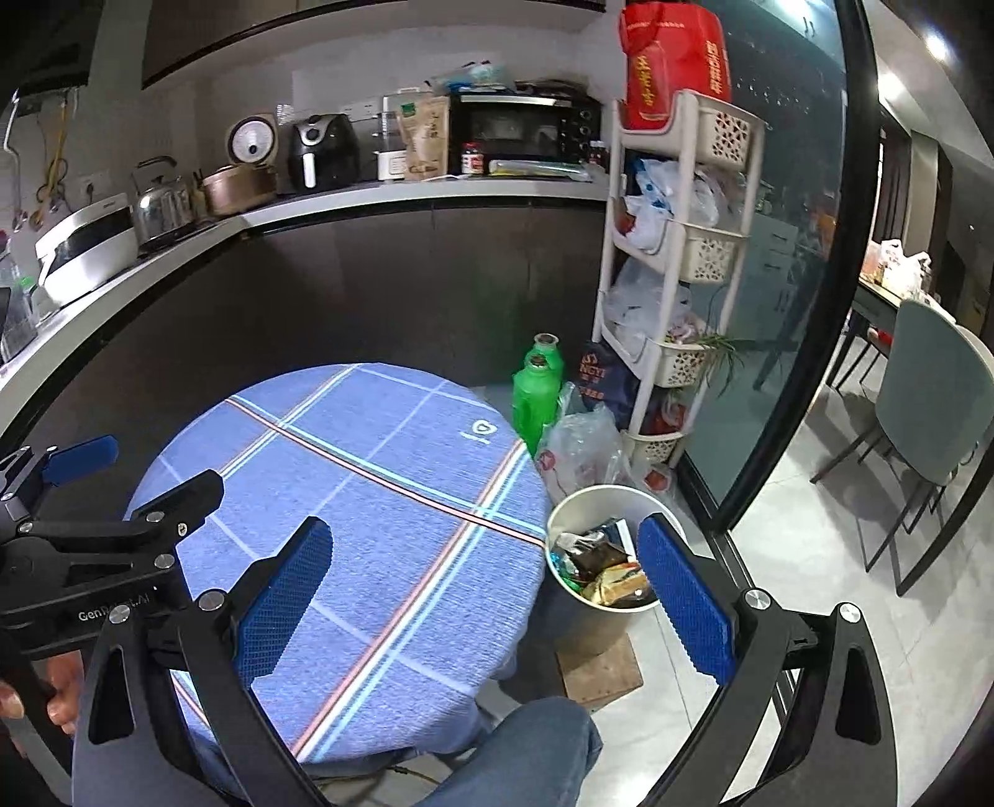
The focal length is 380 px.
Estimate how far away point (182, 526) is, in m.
0.10
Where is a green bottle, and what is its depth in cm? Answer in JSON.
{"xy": [536, 385], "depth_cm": 103.0}
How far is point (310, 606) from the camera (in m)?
0.30
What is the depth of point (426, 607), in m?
0.30
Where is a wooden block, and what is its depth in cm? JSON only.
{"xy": [595, 682], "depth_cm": 51.1}
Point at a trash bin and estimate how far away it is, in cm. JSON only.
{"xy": [584, 629], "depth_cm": 45.9}
